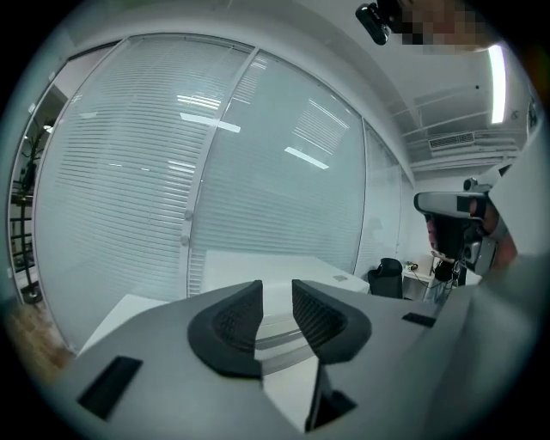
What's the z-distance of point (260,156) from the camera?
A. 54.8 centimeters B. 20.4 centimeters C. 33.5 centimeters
A.
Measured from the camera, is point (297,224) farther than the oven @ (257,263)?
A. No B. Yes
B.
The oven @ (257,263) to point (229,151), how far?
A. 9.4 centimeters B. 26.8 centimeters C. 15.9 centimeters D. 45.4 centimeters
D.
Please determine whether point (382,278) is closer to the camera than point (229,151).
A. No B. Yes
A.
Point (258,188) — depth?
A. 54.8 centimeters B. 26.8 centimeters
A.
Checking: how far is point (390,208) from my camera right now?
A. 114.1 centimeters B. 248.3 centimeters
A.
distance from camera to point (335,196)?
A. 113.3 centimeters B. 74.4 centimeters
B.
